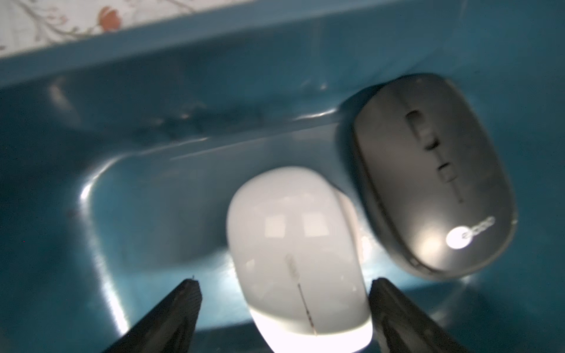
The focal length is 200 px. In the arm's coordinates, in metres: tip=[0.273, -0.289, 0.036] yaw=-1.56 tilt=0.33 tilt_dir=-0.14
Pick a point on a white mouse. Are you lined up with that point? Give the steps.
White mouse: pixel (294, 253)
Where the gripper would land: (281, 288)
Offset right in the picture ≈ 0.005 m
Offset up in the picture ≈ 0.022 m
Picture right, in the arm's axes = (cos(yaw), sin(yaw)) = (cos(-1.56), sin(-1.56)) = (0.011, -1.000)
Picture up, in the arm's axes = (-sin(yaw), cos(yaw)) = (1.000, 0.011)
Move = offset right · picture right + offset up · picture up = 0.005 · (0.011, -1.000) + 0.022 · (1.000, 0.011) = (0.022, -0.005) m
Target = tip + move = (0.273, -0.289) + (0.022, -0.005) = (0.295, -0.294) m
Length of the move = √(0.022² + (-0.005)²) = 0.023 m
Lined up (within 0.02 m)? 0.023 ≥ 0.02, so no
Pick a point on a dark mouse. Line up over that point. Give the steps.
Dark mouse: pixel (434, 183)
Where the gripper would land: (281, 288)
Offset right in the picture ≈ 0.066 m
Offset up in the picture ≈ 0.048 m
Picture right, in the arm's axes = (cos(yaw), sin(yaw)) = (cos(-1.56), sin(-1.56)) = (0.011, -1.000)
Picture up, in the arm's axes = (-sin(yaw), cos(yaw)) = (1.000, 0.011)
Move = offset right · picture right + offset up · picture up = 0.066 · (0.011, -1.000) + 0.048 · (1.000, 0.011) = (0.049, -0.065) m
Target = tip + move = (0.273, -0.289) + (0.049, -0.065) = (0.322, -0.354) m
Length of the move = √(0.049² + (-0.065)²) = 0.081 m
Lined up already (within 0.02 m)? 0.081 ≥ 0.02, so no
